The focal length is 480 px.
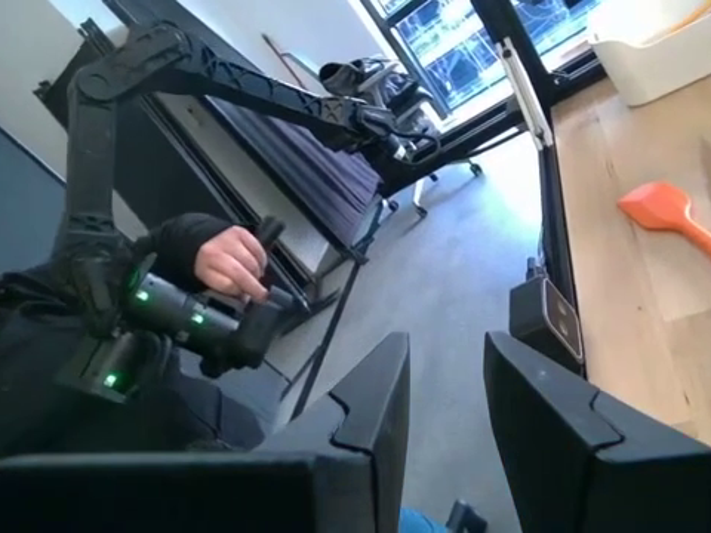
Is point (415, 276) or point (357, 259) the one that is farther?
point (357, 259)

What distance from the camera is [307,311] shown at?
2.851 meters

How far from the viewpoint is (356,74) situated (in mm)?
2420

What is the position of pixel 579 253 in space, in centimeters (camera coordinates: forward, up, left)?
(36.9, 1.0, -18.2)

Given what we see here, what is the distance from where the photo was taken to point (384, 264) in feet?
8.738

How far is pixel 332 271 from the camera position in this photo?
3092mm

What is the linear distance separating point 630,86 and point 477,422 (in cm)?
112.8

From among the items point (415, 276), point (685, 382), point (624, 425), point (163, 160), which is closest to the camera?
point (624, 425)

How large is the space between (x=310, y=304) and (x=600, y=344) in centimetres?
266.5

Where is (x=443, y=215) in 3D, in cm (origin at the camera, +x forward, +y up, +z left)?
(259.2, 28.1, -49.0)

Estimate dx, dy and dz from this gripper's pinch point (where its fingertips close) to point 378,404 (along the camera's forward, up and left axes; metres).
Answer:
(-0.039, -0.001, 0.019)

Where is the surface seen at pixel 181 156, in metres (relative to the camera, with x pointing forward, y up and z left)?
(2.540, 0.564, 0.880)

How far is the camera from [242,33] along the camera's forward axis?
3.292 m

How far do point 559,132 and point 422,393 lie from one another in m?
1.245

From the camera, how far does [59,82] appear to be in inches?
103.04

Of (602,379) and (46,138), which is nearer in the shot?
(602,379)

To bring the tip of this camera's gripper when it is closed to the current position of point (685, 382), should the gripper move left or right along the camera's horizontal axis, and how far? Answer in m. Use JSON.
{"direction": "right", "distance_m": 0.155}

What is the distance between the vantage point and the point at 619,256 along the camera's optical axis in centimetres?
33.6

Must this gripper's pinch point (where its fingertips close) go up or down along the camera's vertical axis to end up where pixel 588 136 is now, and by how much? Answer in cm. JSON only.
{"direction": "up", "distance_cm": 15.9}

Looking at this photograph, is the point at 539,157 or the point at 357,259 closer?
the point at 539,157

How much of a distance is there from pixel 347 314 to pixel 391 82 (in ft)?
4.233

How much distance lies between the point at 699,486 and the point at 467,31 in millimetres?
3884

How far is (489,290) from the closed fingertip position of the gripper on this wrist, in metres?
1.768

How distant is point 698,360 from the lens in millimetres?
241

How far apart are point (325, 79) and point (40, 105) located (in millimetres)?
1505

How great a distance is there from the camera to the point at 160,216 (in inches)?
106.18

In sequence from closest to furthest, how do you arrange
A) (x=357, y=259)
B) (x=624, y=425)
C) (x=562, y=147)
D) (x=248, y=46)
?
1. (x=624, y=425)
2. (x=562, y=147)
3. (x=357, y=259)
4. (x=248, y=46)
